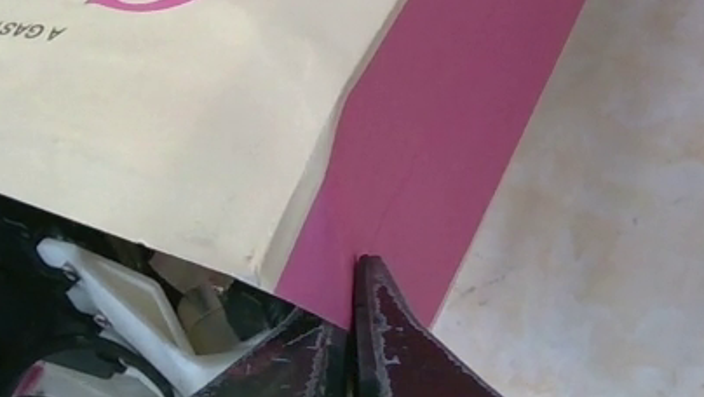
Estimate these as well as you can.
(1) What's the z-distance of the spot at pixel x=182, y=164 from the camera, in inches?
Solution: Approximately 4.2 in
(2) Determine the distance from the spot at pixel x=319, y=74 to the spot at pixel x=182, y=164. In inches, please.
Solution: Approximately 1.0 in
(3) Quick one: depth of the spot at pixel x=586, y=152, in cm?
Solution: Approximately 32.9 cm
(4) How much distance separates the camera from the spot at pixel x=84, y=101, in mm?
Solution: Approximately 118 mm
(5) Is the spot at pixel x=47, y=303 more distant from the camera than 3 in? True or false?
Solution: True
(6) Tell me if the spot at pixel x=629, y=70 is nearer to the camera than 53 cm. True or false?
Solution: True
